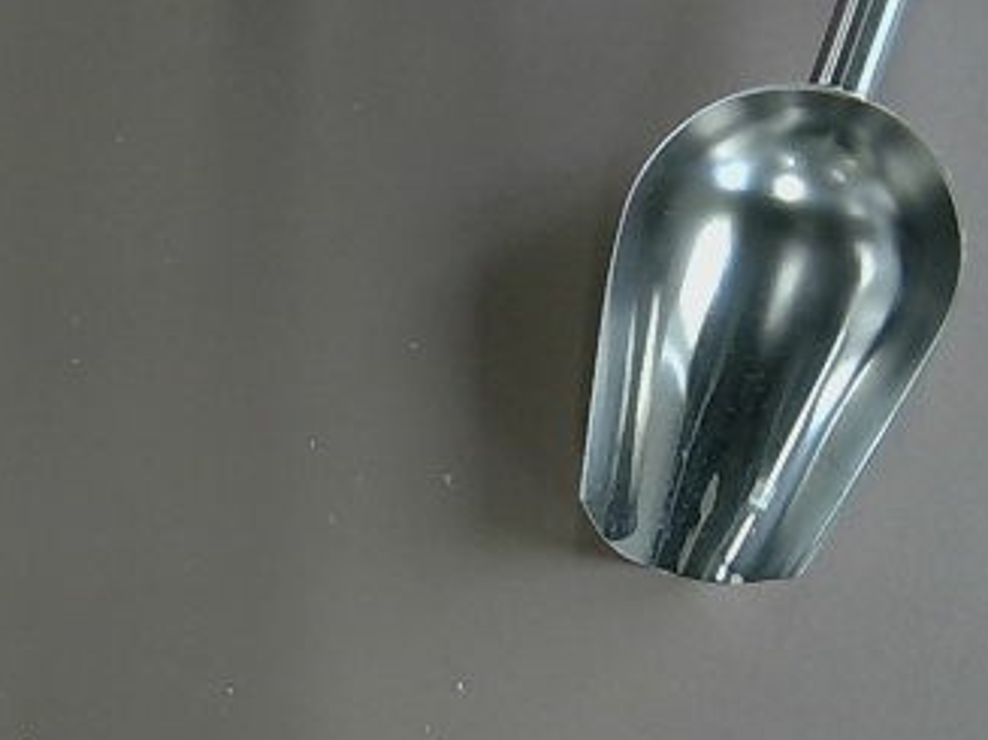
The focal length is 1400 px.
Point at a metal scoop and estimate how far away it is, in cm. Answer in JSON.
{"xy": [790, 228], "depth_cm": 41.4}
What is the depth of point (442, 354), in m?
0.434
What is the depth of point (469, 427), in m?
0.432
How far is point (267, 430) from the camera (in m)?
0.432
